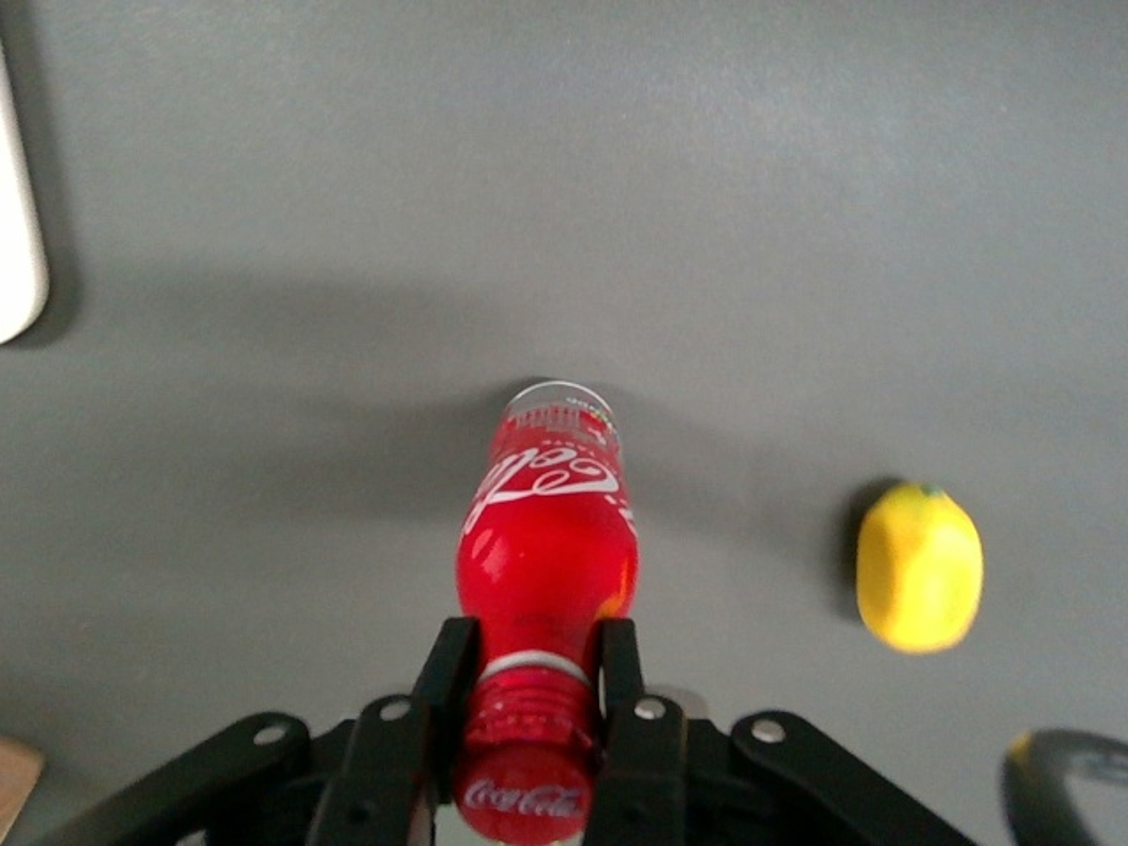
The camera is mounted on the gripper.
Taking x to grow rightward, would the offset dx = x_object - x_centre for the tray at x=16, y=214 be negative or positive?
Negative
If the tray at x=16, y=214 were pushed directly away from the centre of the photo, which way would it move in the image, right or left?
Left
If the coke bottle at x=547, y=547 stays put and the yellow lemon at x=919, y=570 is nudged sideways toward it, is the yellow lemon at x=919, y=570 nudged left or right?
Left
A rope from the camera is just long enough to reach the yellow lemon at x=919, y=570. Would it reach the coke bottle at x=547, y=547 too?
Yes
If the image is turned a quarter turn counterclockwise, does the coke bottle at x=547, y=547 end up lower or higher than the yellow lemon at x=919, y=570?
Lower
